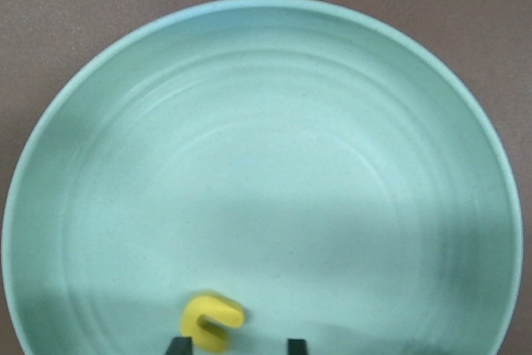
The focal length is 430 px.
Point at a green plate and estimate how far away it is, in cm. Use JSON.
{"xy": [354, 142], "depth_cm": 17.5}
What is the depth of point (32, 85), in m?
0.169
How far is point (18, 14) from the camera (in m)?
0.164
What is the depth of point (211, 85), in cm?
16.6
